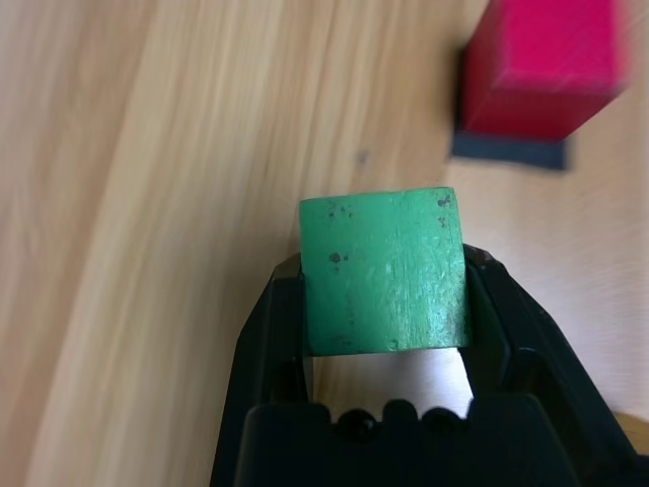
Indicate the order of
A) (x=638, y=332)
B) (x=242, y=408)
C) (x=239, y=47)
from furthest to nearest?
(x=239, y=47) > (x=638, y=332) > (x=242, y=408)

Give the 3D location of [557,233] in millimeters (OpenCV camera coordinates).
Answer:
(91, -5, 156)

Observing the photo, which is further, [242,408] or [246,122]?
[246,122]

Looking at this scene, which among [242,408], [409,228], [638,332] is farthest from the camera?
[638,332]

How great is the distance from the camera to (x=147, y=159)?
0.549 feet

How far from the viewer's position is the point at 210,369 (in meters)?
0.150

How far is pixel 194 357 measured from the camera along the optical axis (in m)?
0.151

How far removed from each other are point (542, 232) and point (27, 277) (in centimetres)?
20.4

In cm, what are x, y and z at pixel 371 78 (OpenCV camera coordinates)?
(2.0, -7.2, 17.2)

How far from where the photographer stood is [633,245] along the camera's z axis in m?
0.154

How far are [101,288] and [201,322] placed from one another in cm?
4.2

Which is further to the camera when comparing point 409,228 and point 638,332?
point 638,332

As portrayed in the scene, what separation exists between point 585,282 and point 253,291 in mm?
127

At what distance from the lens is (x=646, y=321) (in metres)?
0.148

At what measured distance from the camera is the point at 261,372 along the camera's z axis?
78mm

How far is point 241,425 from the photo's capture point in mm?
69

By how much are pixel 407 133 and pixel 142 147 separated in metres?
0.111

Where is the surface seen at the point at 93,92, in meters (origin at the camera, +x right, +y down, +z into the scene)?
(-0.102, -0.067, 0.174)

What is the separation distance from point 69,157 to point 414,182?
14.5cm

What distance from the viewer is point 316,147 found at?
16.7 cm

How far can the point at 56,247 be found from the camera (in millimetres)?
160

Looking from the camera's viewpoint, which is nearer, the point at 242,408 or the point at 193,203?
the point at 242,408

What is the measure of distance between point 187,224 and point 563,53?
0.148 meters
